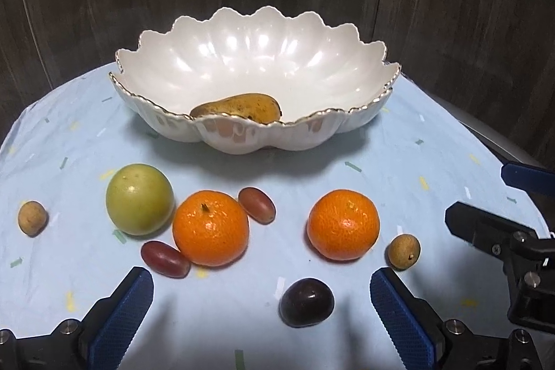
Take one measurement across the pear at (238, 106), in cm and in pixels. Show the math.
Actual span ≈ 6.0 cm
Edges: (204, 103), (280, 111)
Apparent span = √((280 - 204)² + (111 - 103)²) = 76 px
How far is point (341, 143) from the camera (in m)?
0.241
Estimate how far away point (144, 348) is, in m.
0.128
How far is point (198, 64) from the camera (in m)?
0.315
